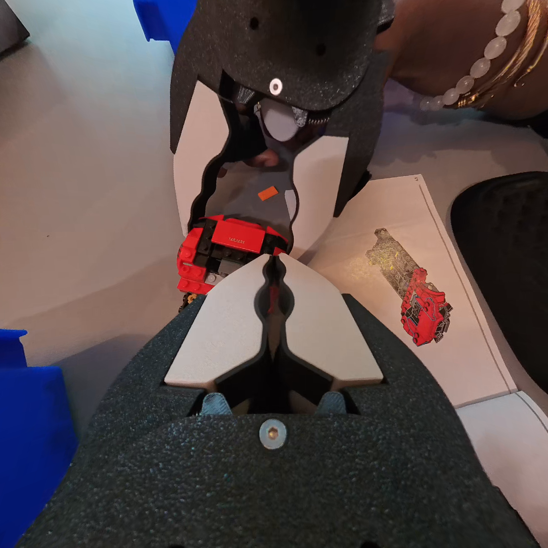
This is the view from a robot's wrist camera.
Of the two, the surface at [356, 161] and the surface at [119, 155], the farther is the surface at [119, 155].
Of the two, the surface at [206, 125] and the surface at [424, 64], the farther is the surface at [424, 64].
Of the two, the surface at [457, 58] and the surface at [443, 112], the farther is the surface at [443, 112].
Seen from the camera, the surface at [214, 204] lies at a depth of 19 cm.
The direct distance between the surface at [424, 64] and the surface at [214, 204] works out to 18 cm.
The distance separating the surface at [443, 112] and the surface at [356, 161] is roughly 21 cm.
